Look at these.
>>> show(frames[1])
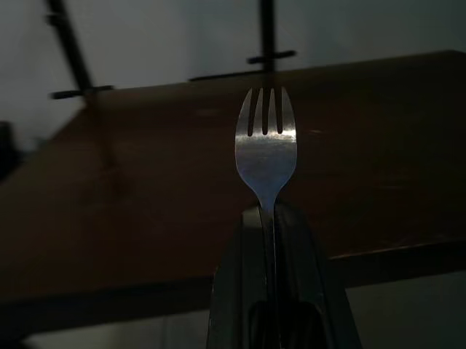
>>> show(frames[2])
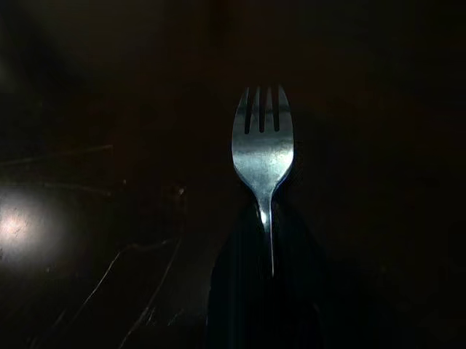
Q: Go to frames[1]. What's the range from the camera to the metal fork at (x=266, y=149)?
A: approximately 0.119 metres
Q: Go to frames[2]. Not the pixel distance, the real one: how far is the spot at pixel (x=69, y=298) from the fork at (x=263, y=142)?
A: approximately 0.091 metres
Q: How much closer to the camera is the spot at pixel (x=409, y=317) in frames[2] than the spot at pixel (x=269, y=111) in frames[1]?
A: 0.039 metres
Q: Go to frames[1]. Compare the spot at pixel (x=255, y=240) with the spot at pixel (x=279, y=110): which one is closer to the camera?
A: the spot at pixel (x=255, y=240)
